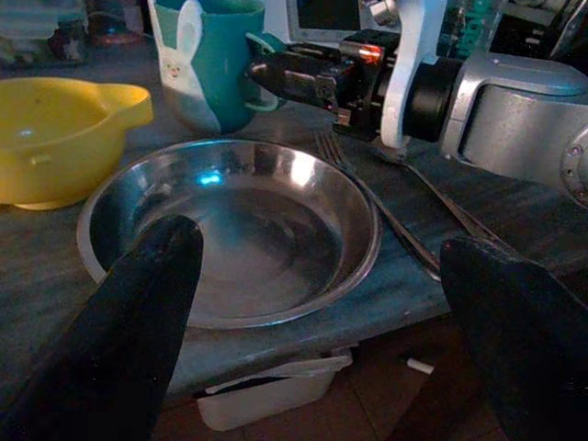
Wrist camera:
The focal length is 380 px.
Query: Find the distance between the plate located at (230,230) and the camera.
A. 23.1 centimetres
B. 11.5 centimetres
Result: A.
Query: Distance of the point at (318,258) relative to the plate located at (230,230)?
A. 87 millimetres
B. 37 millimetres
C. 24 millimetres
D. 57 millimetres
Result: D.
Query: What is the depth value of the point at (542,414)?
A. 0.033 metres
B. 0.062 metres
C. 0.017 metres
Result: B.
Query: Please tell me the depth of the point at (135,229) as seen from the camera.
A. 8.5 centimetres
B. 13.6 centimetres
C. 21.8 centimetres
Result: C.
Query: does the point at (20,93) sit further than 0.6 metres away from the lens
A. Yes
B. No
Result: B.
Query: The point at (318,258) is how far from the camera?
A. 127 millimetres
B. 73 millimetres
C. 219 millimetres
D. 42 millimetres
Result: C.
